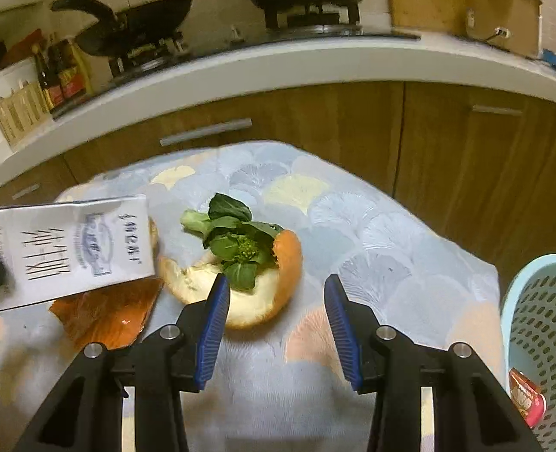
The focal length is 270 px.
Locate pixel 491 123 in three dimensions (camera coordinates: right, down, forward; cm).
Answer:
(39.0, -18.3, 34.0)

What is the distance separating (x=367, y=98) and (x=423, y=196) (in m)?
0.242

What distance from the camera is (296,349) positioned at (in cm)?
14.6

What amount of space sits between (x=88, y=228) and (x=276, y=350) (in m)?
0.133

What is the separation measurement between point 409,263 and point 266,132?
279 millimetres

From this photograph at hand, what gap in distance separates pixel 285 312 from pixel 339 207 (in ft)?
0.323

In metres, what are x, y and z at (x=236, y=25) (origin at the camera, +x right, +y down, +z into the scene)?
(-0.135, -0.643, 0.670)

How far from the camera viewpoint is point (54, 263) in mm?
109

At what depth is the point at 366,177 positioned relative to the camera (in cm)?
43.5

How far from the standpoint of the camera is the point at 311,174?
249 millimetres

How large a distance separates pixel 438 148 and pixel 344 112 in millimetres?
191

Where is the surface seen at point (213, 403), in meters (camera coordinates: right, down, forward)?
(-0.038, 0.105, 0.128)

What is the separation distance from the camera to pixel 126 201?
0.143m

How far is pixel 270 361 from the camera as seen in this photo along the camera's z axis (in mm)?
143

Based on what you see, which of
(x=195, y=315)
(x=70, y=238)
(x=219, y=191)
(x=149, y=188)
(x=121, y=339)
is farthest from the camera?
(x=149, y=188)

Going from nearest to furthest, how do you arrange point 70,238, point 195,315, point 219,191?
point 195,315 → point 70,238 → point 219,191

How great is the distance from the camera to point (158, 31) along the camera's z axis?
437 mm

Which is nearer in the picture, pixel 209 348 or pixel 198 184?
pixel 209 348

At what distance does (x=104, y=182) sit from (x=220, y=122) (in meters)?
0.187

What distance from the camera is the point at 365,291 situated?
163 mm

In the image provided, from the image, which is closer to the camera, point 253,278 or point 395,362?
point 395,362

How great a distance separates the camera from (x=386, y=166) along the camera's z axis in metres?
0.418

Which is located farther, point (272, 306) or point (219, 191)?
point (219, 191)
